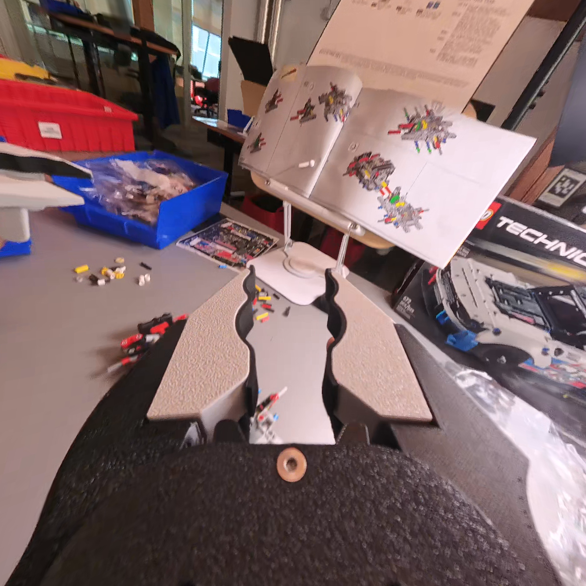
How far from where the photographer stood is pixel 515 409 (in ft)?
1.155

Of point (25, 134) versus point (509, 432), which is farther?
point (25, 134)

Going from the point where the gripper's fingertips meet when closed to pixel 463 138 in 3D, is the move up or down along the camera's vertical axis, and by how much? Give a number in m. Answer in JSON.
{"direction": "up", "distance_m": 0.202}

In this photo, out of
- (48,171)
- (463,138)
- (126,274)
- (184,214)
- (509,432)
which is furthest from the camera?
(184,214)

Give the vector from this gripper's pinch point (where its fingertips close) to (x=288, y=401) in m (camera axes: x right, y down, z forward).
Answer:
(-0.006, 0.154, 0.166)

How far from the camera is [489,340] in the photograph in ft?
1.339

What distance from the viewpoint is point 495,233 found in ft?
1.233

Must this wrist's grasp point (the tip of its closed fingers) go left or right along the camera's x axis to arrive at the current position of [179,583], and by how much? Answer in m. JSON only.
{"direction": "left", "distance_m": 0.017}

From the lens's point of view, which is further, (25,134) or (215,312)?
(25,134)

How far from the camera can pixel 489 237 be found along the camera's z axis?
1.255 feet

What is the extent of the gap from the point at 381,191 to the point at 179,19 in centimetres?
629.9

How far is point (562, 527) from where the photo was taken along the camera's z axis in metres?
0.249

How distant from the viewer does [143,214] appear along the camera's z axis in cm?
50.1

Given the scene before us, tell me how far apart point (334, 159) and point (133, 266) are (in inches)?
15.61

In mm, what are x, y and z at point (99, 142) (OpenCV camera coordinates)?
(-556, -430, 705)

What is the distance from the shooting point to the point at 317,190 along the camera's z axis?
1.395 feet

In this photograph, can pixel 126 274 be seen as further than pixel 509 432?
Yes

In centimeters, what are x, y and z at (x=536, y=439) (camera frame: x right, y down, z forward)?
(31.1, 18.7, 31.5)

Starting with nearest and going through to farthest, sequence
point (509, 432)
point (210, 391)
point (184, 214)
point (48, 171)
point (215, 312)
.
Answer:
point (210, 391) → point (215, 312) → point (48, 171) → point (509, 432) → point (184, 214)

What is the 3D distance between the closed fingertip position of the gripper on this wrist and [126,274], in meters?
0.390

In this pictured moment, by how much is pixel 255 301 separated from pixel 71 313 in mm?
259

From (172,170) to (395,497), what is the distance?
0.741 meters

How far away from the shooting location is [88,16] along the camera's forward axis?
2308 millimetres

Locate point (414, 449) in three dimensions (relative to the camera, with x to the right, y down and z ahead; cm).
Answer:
(2.7, 3.5, 5.6)

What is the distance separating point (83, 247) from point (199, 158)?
3696mm

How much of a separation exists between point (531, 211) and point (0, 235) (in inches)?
23.92

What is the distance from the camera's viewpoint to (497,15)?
0.352 metres
